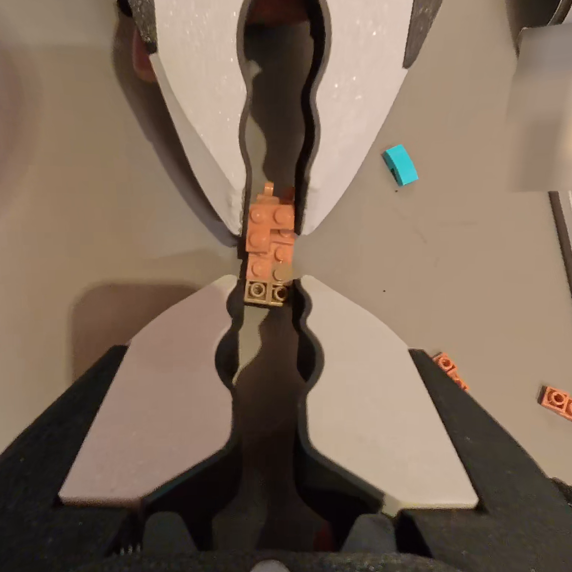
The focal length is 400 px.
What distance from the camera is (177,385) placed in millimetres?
82

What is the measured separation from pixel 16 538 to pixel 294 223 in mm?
111

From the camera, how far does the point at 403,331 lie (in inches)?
6.22

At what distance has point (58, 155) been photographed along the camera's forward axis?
0.15 m

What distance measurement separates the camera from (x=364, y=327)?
0.10 metres

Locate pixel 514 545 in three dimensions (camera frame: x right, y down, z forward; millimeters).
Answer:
(33, 38, 58)

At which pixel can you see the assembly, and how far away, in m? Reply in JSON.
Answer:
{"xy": [269, 245], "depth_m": 0.142}

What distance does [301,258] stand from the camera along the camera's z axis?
159 mm

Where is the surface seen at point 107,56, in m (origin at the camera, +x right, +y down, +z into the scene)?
(-0.074, -0.093, 0.169)

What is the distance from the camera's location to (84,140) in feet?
0.51

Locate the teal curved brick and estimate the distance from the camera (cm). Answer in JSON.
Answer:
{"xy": [400, 165], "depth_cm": 17.4}

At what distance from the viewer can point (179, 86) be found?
111 mm

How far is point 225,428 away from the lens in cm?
7.3
